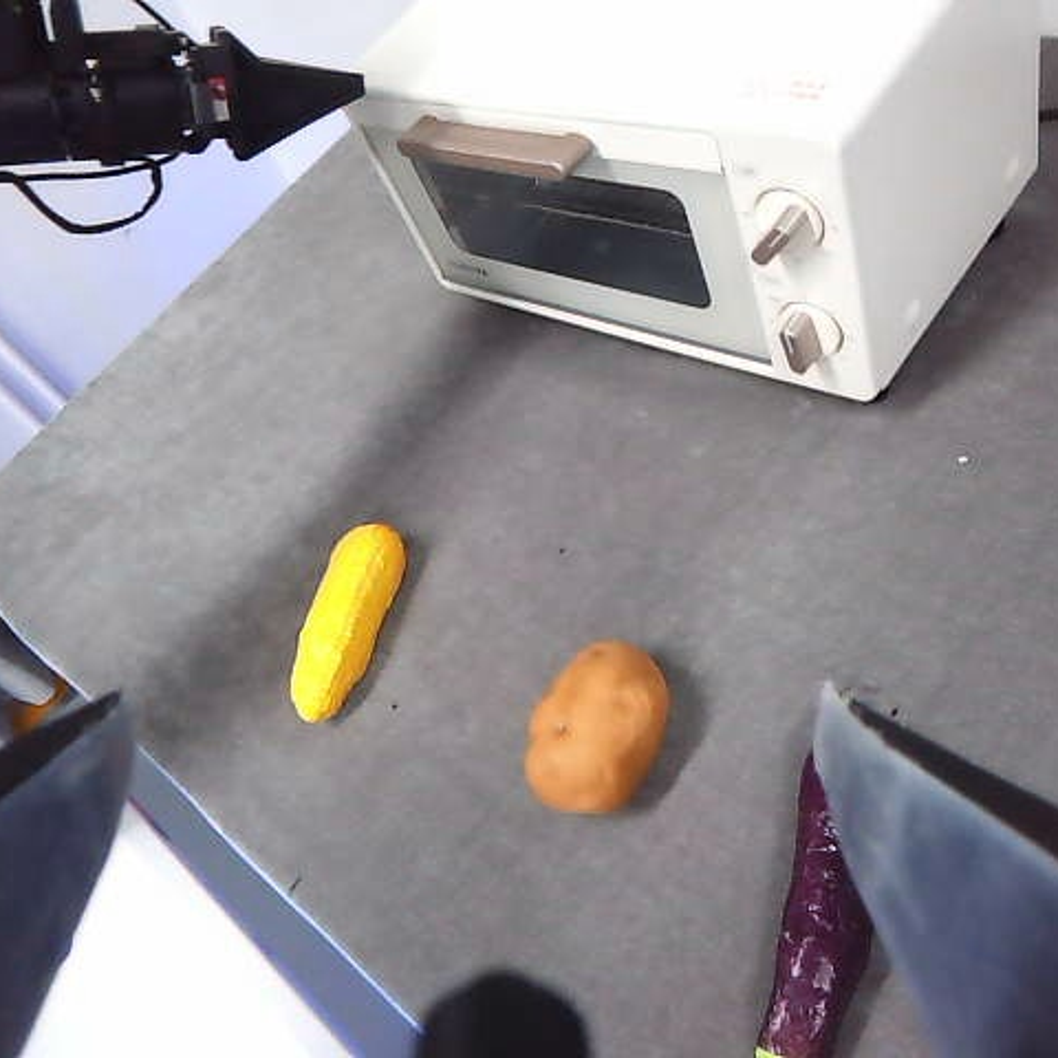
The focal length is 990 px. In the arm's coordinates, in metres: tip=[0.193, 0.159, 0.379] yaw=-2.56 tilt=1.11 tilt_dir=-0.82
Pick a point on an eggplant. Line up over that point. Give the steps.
Eggplant: at (823, 937)
Spot straight below the gripper: below the picture
Offset right in the picture ≈ 0.036 m
Offset up in the picture ≈ 0.073 m
Picture right, in the arm's axes = (cos(yaw), sin(yaw)) = (cos(-2.56), sin(-2.56)) = (-0.836, -0.549)
Picture up, in the arm's axes = (-sin(yaw), cos(yaw)) = (0.549, -0.836)
Move = offset right × picture right + offset up × picture up = 0.036 × (-0.836, -0.549) + 0.073 × (0.549, -0.836) = (0.010, -0.081) m
Target = tip + move = (0.193, 0.159) + (0.010, -0.081) = (0.203, 0.078) m
Length of the move = √(0.010² + (-0.081)²) = 0.082 m
Lined up to begin with (within 0.02 m)? 0.082 ≥ 0.02, so no
